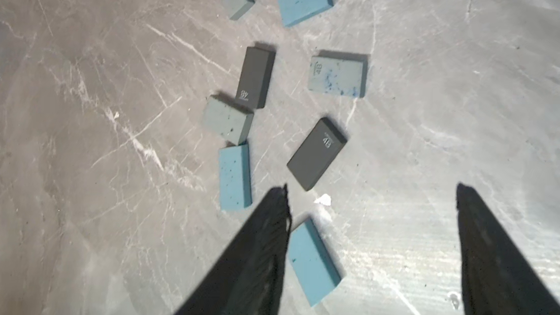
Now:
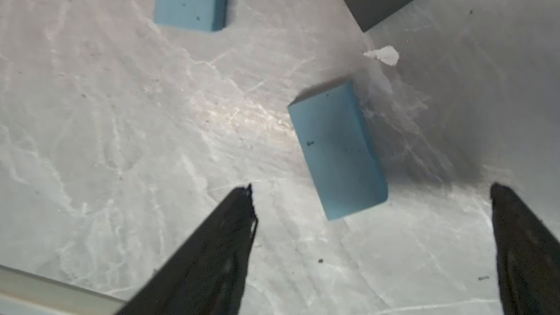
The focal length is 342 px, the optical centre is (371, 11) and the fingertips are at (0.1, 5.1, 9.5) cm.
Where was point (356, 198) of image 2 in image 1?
[324, 289]
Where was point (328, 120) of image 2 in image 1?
[300, 244]
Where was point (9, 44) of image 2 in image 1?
[166, 236]
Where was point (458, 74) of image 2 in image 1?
[360, 202]
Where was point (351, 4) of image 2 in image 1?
[298, 179]
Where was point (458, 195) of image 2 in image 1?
[377, 277]
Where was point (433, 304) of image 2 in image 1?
out of view
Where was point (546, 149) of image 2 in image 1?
[414, 236]
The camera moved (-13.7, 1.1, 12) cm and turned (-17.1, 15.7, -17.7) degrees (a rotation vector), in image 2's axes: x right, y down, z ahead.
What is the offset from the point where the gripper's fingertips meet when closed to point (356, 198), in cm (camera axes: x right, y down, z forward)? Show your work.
In image 1: (324, 289)
Lens distortion: small
Without the rotation = (324, 289) rotated by (17.1, -15.7, 17.7) degrees = (175, 131)
Parallax in x = 175 - 356 = -181 px
Pixels from centre = 175 - 371 = -196 px
Depth = (focal length × move right - pixels from centre × move ahead) / parallax = (342 × (-13.7) - (-196) × 12) / (-181) = (-4685.4 - (-2352)) / (-181) = -2333.4 / (-181) = 12.9 cm
Right of the camera ≈ -0.6 cm
Down from the camera ≈ 6.6 cm
From the fingertips = (right, down, depth) - fingertips = (-0.6, 6.6, 12.9) - (0.1, 5.1, 9.5) = (-0.7, 1.5, 3.4) cm
Would closing now pinch that exact spot? no
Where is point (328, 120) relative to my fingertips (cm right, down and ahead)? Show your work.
In image 1: (300, 244)
Lens distortion: small
Without the rotation = (300, 244) rotated by (17.1, -15.7, 17.7) degrees = (158, 91)
Parallax in x = 158 - 328 = -170 px
Pixels from centre = 158 - 371 = -213 px
Depth = (focal length × move right - pixels from centre × move ahead) / parallax = (342 × (-13.7) - (-213) × 12) / (-170) = (-4685.4 - (-2556)) / (-170) = -2129.4 / (-170) = 12.5 cm
Right of the camera ≈ -1.6 cm
Down from the camera ≈ 3.7 cm
From the fingertips = (right, down, depth) - fingertips = (-1.6, 3.7, 12.5) - (0.1, 5.1, 9.5) = (-1.7, -1.4, 3.0) cm
Would closing now pinch that exact spot? no
